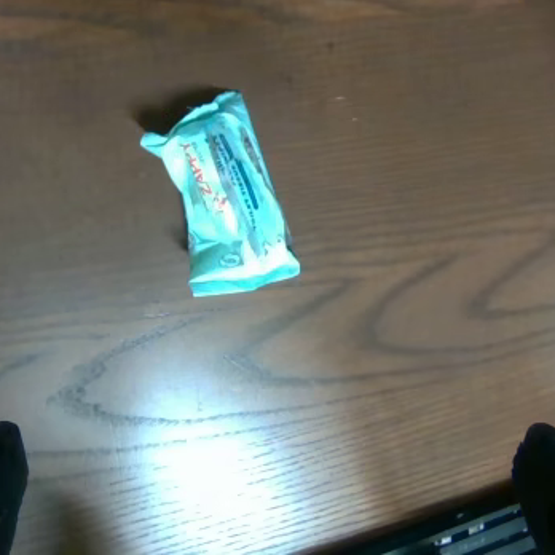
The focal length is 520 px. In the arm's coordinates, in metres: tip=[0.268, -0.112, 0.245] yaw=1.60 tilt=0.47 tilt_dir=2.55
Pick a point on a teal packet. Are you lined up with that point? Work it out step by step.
Teal packet: pixel (208, 150)
Going straight down, the gripper lands at: (155, 288)
Error right in the image ~ 0.028 m
Error up in the image ~ 0.085 m
Image right, in the arm's axes = (cos(yaw), sin(yaw)) = (cos(1.60), sin(1.60)) = (-0.029, 1.000)
Image up, in the arm's axes = (-sin(yaw), cos(yaw)) = (-1.000, -0.029)
Move = error right * image right + error up * image up = 0.028 * (-0.029, 1.000) + 0.085 * (-1.000, -0.029) = (-0.086, 0.026) m
Goal = tip + move = (0.268, -0.112) + (-0.086, 0.026) = (0.182, -0.086) m
Length of the move = sqrt((-0.086)**2 + 0.026**2) = 0.090 m
Lined up (within 0.02 m)? 0.090 >= 0.02, so no
